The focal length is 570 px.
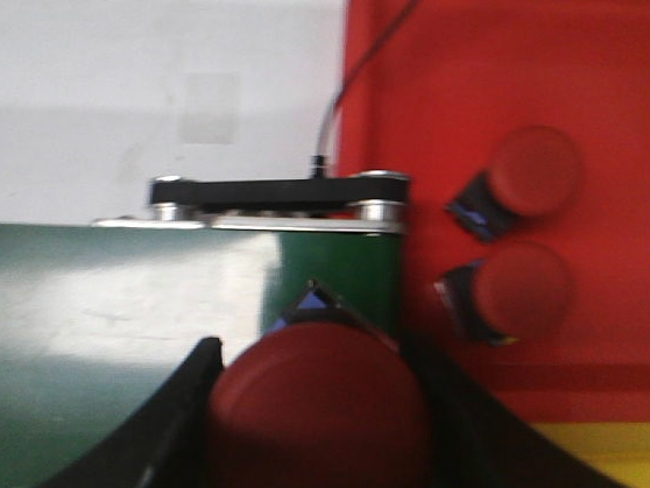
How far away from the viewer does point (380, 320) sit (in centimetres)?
23.1

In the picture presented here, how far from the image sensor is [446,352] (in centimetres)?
29.7

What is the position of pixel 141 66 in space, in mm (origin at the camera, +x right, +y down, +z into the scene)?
(-103, -99, 317)

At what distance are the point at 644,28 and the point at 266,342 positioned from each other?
0.332m

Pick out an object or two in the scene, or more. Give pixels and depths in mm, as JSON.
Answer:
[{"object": "round red button", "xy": [316, 422], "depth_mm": 82}, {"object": "green conveyor belt", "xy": [78, 351], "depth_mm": 224}, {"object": "red tray", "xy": [637, 71], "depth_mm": 323}]

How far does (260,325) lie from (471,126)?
16.8cm

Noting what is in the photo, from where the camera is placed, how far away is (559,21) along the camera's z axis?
1.070 ft

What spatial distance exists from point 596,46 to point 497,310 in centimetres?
18.9

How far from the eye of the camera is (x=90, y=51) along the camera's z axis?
317 mm

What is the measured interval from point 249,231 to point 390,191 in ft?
0.198

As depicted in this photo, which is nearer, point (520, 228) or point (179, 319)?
point (179, 319)

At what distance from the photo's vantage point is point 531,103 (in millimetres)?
319

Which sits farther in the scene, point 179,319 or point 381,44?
point 381,44

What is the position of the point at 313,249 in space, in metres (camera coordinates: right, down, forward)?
(-0.004, 0.002, 0.232)

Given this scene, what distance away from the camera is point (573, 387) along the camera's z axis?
27.1 centimetres

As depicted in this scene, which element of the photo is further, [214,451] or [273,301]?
[273,301]

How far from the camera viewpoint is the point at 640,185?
313 mm

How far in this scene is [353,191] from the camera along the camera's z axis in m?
0.239
